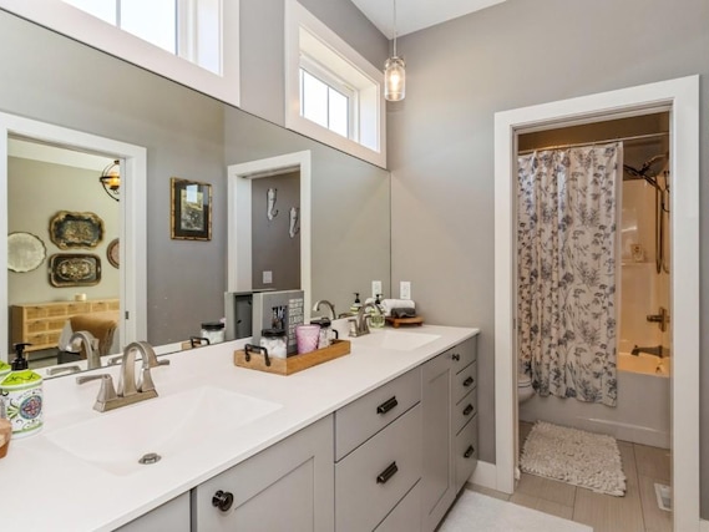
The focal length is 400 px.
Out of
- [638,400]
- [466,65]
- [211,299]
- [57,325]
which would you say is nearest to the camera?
[57,325]

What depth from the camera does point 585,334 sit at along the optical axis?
10.4 feet

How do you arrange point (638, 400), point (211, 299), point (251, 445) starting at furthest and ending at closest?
point (638, 400) > point (211, 299) > point (251, 445)

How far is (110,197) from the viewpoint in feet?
4.04

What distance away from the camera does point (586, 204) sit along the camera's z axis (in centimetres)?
319

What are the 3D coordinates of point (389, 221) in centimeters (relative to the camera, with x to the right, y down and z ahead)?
(23, -30, 270)

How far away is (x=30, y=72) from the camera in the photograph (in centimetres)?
105

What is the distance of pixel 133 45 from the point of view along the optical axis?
1277 mm

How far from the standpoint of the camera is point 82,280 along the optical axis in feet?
3.89

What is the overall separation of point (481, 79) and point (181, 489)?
2492 millimetres

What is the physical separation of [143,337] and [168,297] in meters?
0.16

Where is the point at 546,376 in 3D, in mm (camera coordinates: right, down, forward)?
(1523, 881, 3206)

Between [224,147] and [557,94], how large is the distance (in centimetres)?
178

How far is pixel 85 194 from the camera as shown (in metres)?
1.16

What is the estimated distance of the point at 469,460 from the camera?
2.22 meters

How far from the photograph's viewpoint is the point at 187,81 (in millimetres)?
1449

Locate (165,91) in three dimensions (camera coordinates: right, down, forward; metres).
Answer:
(-0.66, -0.61, 1.38)

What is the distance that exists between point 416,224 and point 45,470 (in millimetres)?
2204

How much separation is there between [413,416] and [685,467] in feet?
4.51

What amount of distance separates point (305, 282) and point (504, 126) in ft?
4.68

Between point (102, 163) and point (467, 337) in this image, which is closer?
point (102, 163)

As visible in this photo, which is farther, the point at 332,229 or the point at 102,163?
the point at 332,229

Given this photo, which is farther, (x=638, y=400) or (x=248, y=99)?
(x=638, y=400)
